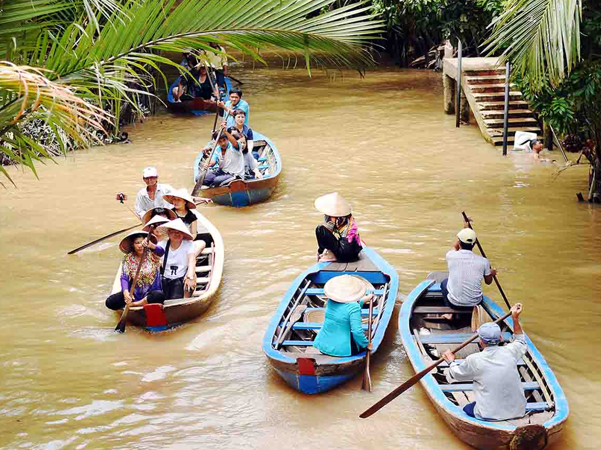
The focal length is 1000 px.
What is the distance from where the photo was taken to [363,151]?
16077mm

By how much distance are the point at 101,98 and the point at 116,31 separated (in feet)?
1.25

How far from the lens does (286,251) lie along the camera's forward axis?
1145cm

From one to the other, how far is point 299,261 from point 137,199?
76.6 inches

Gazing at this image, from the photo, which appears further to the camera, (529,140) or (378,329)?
(529,140)

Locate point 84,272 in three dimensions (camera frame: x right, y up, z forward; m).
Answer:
(-2.39, -0.52, 10.96)

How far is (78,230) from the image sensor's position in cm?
1244

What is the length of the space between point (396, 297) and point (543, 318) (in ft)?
4.59

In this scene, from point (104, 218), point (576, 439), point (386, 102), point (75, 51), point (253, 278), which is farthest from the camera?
point (386, 102)

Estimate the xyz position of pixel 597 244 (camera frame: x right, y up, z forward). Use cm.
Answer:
(331, -22, 1140)

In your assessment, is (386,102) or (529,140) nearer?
(529,140)

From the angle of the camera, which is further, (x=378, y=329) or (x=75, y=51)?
(x=378, y=329)

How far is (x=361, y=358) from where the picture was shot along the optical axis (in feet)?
26.4

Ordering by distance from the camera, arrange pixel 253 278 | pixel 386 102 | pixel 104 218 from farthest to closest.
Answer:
pixel 386 102 > pixel 104 218 > pixel 253 278

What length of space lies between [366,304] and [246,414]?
1658mm

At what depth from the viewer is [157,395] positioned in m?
8.06

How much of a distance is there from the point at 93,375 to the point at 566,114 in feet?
16.8

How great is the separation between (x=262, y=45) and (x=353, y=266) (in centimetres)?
473

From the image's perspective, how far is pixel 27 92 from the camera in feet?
11.4

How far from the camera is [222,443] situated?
23.9 feet

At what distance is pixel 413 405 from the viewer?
7.80 m

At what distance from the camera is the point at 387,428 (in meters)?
7.48

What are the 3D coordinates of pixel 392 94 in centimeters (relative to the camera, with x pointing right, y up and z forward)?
(193, 273, 2105)
